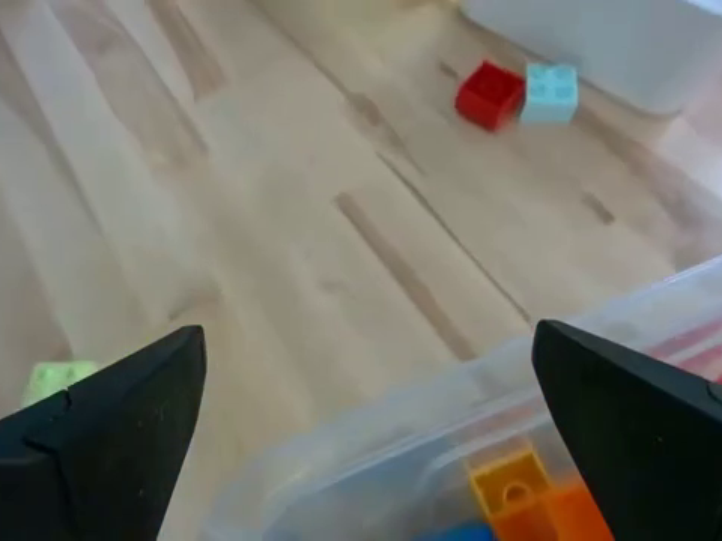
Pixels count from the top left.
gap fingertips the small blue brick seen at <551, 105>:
26.4 cm
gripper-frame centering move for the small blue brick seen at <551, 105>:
12.4 cm right and 4.4 cm up
